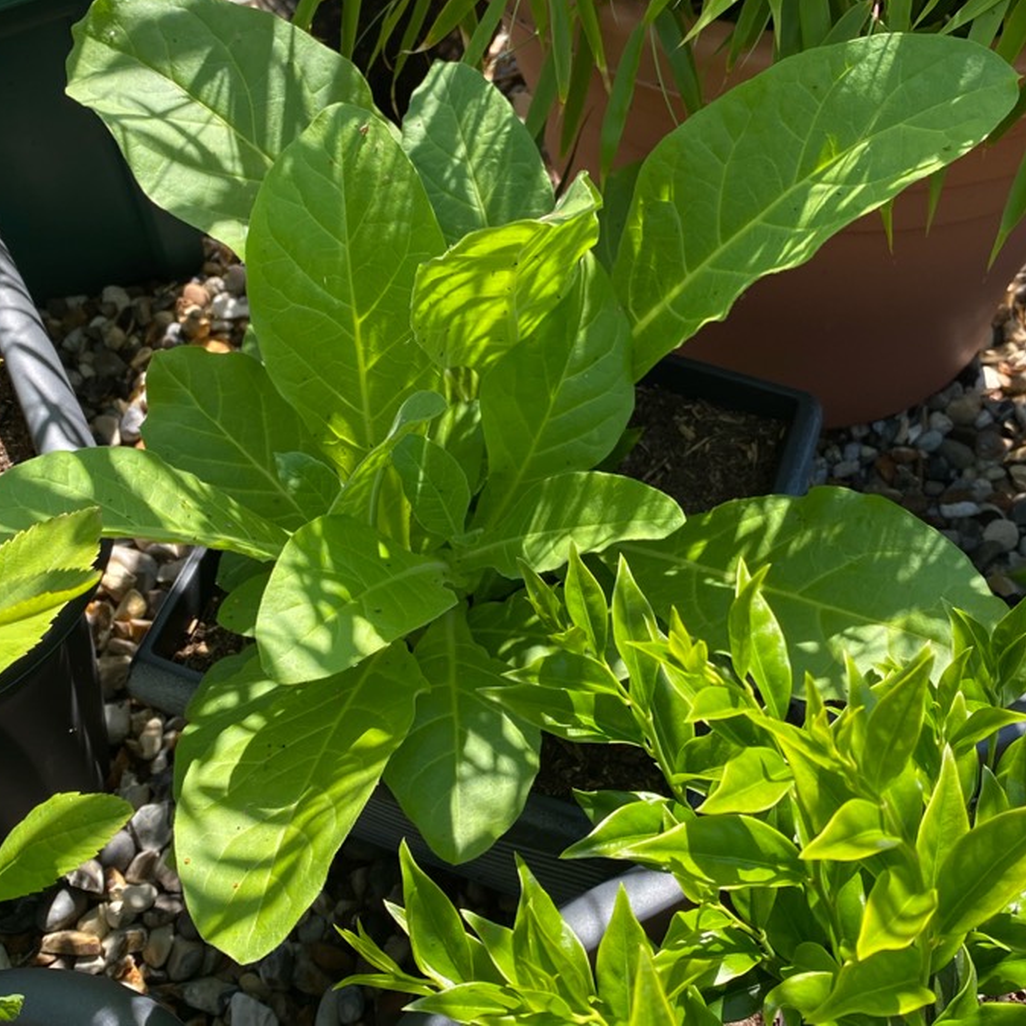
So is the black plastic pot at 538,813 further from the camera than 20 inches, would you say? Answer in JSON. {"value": true}
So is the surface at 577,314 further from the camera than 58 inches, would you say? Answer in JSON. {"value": false}
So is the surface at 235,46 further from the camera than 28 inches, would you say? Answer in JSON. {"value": true}
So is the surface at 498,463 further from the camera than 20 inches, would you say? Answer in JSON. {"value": true}
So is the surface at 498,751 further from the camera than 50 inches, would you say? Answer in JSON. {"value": false}
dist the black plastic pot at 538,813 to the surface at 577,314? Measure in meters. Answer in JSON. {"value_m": 0.232}
